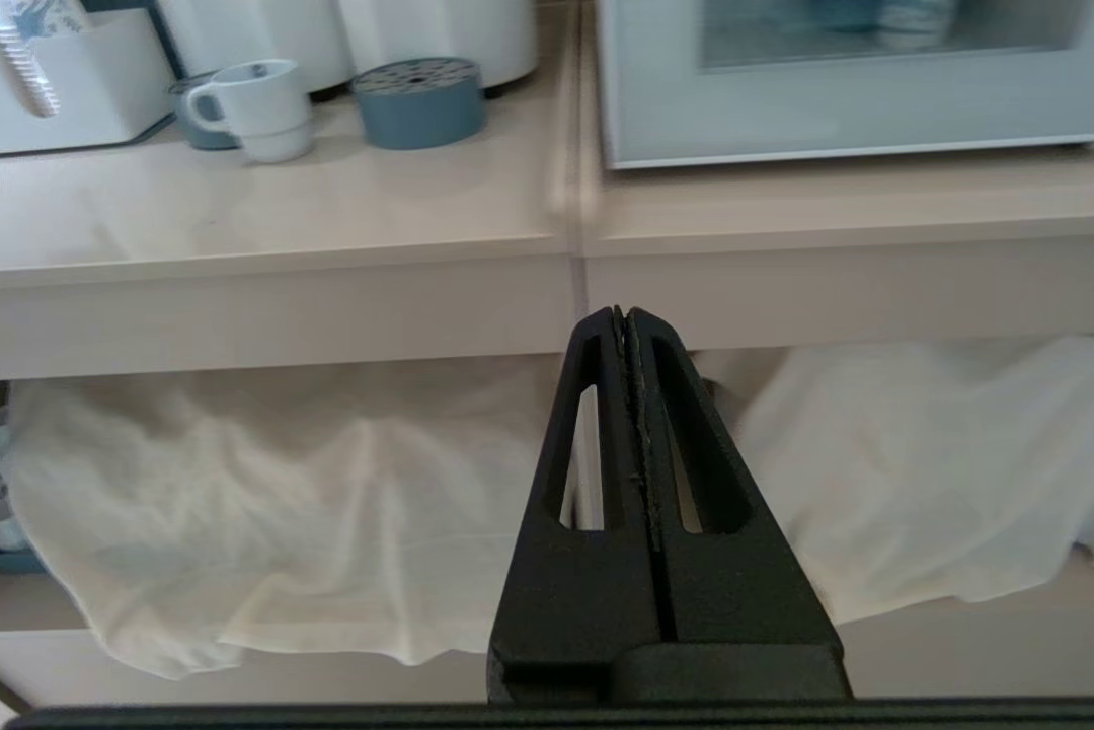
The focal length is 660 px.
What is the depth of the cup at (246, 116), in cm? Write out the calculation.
Actual size ~ 9.5 cm
Endpoints: (201, 128), (308, 101)
Apparent size = sqrt((308 - 201)**2 + (128 - 101)**2) = 110 px
Distance = focal length * actual size / apparent size = 660 * 9.5 / 110 = 57.0 cm
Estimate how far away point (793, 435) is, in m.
0.67
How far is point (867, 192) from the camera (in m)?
0.46
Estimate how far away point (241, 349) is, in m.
0.51
